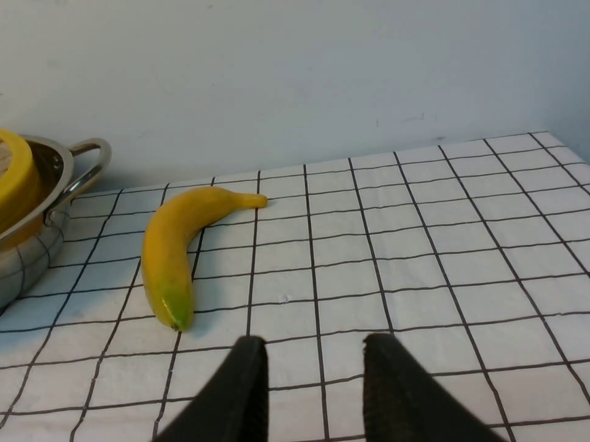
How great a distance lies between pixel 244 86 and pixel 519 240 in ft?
0.956

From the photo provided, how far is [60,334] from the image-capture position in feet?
1.300

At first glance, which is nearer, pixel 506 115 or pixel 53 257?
pixel 53 257

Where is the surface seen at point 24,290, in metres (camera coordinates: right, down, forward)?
(-0.212, 0.055, 0.437)

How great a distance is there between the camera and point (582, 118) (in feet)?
1.932

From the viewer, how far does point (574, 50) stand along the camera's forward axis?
546mm

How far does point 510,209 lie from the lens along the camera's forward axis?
47.2 centimetres

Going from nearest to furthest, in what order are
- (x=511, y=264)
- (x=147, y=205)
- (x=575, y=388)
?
(x=575, y=388)
(x=511, y=264)
(x=147, y=205)

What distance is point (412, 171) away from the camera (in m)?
0.556

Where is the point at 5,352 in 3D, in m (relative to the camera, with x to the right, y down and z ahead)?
(-0.200, 0.091, 0.386)

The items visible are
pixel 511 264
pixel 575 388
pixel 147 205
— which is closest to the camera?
pixel 575 388

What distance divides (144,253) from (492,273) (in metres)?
0.260

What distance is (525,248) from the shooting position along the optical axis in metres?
0.422

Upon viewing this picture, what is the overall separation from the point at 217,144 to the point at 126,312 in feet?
0.757

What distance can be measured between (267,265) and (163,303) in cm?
9.5

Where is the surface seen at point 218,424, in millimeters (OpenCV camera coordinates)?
(-11, 29, 80)

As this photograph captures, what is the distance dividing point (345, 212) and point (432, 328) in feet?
0.555

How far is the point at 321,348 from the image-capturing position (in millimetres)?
357

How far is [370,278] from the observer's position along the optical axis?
0.416 metres

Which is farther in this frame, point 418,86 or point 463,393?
point 418,86

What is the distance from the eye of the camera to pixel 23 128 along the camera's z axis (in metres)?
0.562

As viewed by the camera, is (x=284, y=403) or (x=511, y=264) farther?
(x=511, y=264)

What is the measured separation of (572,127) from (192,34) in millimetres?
402
